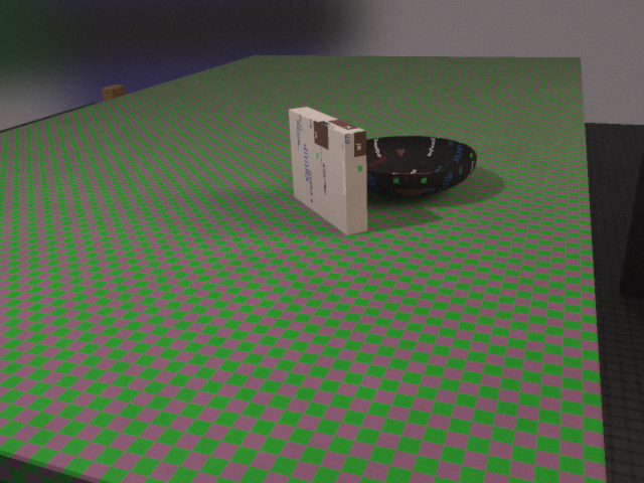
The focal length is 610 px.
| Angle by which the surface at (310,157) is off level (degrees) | 90 deg |
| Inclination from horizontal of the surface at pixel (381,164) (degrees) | 30 deg |
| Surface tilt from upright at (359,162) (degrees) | 0 deg |
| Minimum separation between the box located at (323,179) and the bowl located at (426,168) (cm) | 3.1 cm |
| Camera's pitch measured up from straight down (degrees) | 66 deg |
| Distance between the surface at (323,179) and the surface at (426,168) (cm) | 22.9 cm |
